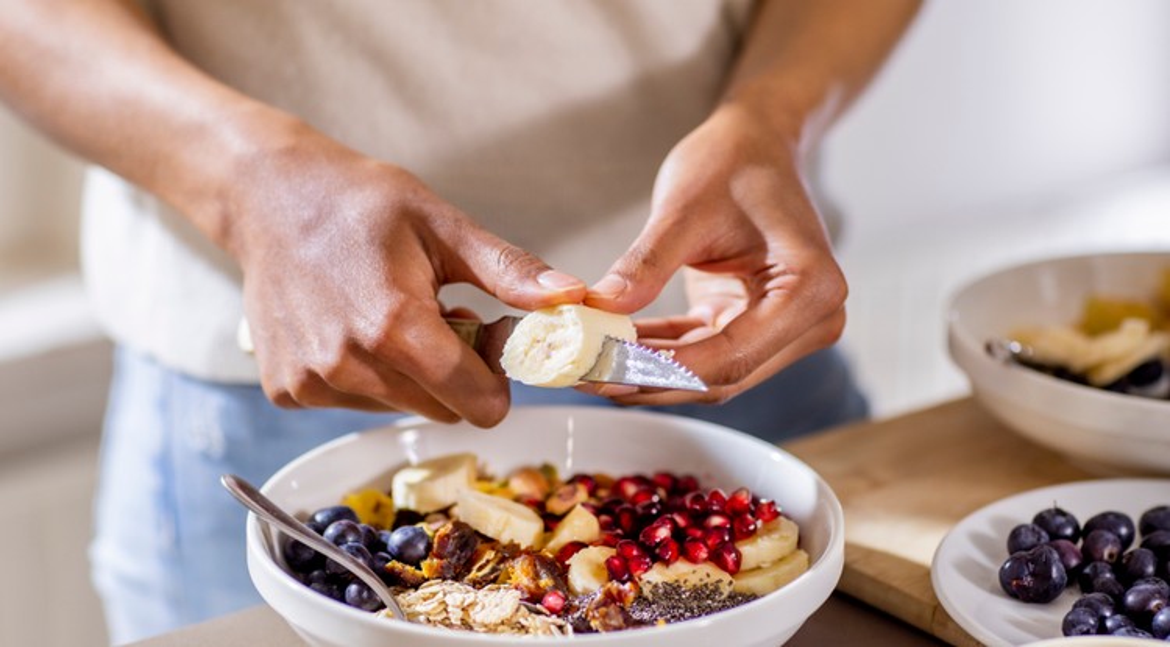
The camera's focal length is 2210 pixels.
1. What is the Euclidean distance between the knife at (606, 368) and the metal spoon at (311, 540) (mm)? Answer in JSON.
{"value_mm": 110}
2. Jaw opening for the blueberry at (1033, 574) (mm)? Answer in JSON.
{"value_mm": 17}
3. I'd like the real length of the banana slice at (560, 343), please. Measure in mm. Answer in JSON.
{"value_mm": 45}
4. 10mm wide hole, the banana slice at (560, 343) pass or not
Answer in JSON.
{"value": false}
